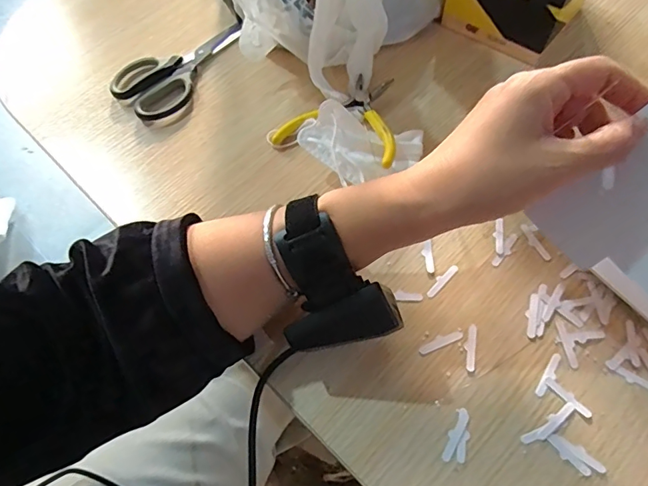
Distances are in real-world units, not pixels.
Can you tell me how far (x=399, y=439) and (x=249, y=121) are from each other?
29.4 centimetres

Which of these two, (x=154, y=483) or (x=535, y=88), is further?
(x=154, y=483)

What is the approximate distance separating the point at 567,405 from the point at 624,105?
7.33 inches

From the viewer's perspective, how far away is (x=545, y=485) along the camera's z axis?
0.930 ft

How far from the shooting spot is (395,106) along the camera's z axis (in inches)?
16.72

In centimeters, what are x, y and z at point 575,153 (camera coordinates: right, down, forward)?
(13.3, -4.7, 25.1)

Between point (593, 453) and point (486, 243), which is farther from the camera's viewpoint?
point (486, 243)

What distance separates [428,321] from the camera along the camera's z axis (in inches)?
13.09

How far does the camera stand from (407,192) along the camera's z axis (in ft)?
0.886

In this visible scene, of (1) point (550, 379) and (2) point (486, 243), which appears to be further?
(2) point (486, 243)

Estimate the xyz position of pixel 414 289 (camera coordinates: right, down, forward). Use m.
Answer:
(0.066, 0.034, 0.344)

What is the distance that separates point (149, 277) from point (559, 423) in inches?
10.71

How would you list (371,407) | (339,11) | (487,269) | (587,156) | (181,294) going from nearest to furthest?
(587,156), (181,294), (371,407), (487,269), (339,11)

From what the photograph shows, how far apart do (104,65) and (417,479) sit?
46.0cm

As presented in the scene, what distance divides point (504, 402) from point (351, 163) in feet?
0.672

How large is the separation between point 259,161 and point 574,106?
0.238 metres

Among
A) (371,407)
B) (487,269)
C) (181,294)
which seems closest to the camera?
(181,294)

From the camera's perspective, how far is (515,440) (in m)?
0.296

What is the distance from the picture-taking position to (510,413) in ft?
0.995

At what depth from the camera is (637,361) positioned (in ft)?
1.033

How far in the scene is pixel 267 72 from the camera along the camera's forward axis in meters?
0.452

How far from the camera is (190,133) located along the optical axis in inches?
16.66

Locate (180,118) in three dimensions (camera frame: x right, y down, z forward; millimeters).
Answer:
(-133, -115, 430)
